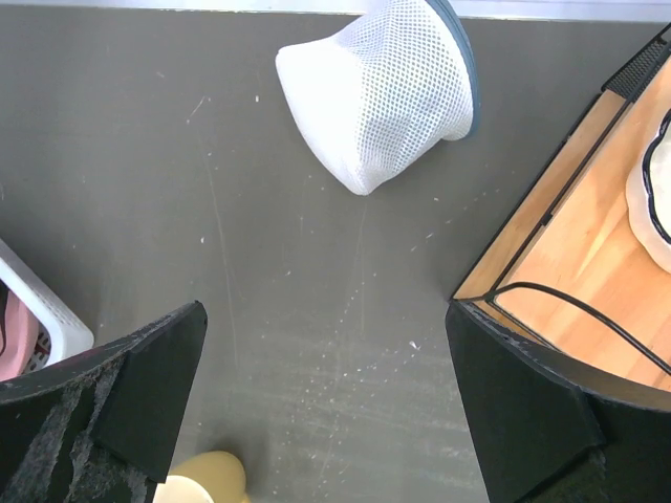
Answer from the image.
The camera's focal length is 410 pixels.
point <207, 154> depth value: 0.50 metres.
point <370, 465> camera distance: 0.44 metres.
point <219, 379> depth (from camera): 0.47 metres.
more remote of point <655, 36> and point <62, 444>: Point <655, 36>.
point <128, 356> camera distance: 0.09 metres.
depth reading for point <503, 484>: 0.10 metres.
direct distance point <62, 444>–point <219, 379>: 0.42 metres.
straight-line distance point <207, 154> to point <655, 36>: 0.53 metres.
